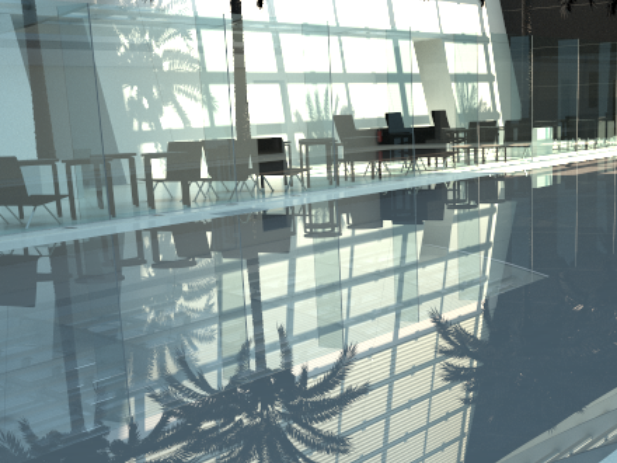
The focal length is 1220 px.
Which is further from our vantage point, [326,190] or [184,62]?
[326,190]

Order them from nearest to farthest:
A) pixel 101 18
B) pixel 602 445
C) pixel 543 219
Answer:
pixel 602 445 < pixel 543 219 < pixel 101 18

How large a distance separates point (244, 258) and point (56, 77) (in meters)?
5.19

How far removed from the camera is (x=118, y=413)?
565 cm

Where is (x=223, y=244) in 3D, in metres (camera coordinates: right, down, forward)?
(-0.89, 0.15, 13.17)

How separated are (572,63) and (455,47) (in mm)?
6348

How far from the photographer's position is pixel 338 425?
17.0ft

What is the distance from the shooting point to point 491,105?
26510mm

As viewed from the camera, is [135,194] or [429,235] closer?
[429,235]

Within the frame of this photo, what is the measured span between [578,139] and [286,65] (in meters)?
12.8

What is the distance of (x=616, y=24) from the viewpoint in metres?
41.3

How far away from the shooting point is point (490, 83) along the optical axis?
26424 mm

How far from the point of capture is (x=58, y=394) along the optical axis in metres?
6.11

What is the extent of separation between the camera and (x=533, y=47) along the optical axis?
92.8 ft

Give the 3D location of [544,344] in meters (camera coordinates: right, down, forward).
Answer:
(1.31, 0.61, 6.79)

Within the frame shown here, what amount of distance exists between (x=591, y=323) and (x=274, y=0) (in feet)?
83.2

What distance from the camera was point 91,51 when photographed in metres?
16.4

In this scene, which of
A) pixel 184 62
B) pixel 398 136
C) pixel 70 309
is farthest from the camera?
pixel 398 136

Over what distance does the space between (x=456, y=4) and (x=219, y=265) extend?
1205 inches

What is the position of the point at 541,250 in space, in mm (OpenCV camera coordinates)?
(2129, 169, 11300)

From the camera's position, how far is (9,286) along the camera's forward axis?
1050 cm

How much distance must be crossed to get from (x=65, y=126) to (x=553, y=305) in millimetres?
9205
